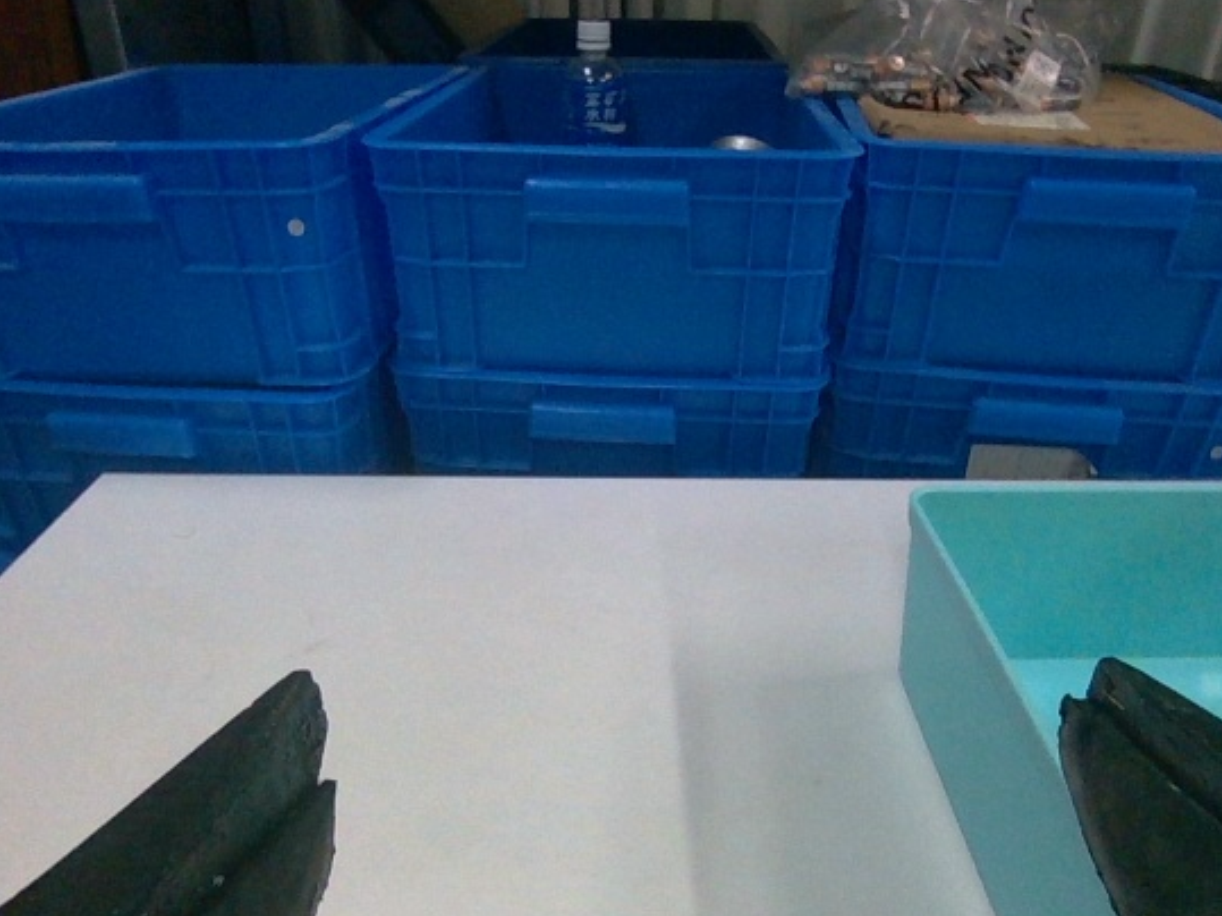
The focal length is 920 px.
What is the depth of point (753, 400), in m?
0.649
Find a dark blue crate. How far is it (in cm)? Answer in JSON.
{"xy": [547, 425], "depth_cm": 65.6}
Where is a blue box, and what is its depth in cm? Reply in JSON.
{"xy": [32, 440], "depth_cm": 64.3}
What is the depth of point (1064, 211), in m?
0.591
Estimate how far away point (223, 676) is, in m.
0.460
